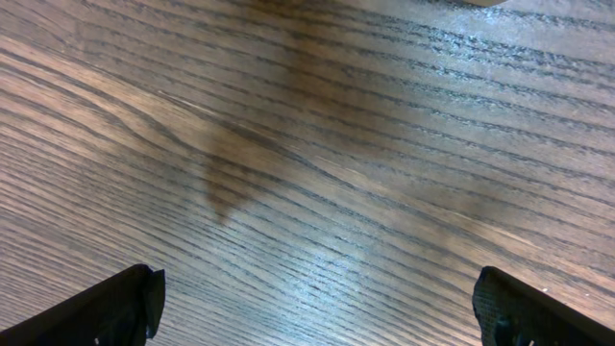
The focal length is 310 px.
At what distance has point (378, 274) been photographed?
121 millimetres

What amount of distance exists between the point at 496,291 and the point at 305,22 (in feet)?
0.306

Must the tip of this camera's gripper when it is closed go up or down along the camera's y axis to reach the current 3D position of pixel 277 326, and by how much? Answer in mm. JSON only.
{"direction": "down", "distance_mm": 33}

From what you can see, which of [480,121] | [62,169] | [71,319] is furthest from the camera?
[62,169]

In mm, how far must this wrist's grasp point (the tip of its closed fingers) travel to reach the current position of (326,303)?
39

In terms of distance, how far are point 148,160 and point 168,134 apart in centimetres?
1.4

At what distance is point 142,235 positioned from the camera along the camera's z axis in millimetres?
127

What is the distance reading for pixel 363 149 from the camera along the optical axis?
10.5 centimetres

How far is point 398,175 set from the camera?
0.107 metres

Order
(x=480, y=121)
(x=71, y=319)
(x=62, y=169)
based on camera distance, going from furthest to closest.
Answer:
(x=62, y=169), (x=480, y=121), (x=71, y=319)

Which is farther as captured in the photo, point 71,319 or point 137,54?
point 137,54

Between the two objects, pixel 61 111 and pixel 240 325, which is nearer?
pixel 61 111

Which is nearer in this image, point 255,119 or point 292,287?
point 255,119

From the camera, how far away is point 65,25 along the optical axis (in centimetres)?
10.2

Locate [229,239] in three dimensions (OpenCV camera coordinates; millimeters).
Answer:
(-31, 26, 123)

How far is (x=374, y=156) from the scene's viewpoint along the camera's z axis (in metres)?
0.105

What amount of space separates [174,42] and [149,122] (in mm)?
29

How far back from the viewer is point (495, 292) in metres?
0.083

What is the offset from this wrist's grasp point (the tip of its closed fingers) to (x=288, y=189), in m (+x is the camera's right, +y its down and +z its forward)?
(-0.006, -0.028, 0.018)

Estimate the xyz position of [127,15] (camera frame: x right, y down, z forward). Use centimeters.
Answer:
(-5.8, -5.1, 9.9)

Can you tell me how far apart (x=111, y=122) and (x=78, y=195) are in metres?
0.037

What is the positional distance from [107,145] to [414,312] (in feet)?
0.445

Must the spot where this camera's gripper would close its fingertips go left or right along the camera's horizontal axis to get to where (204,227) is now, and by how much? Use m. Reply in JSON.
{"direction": "left", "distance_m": 0.040}

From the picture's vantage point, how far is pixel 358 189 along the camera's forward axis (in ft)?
0.361

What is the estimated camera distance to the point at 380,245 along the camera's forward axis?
0.382ft

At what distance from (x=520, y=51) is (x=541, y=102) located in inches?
0.67

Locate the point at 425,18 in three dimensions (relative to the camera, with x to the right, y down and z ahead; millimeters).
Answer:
(34, -45, 90)
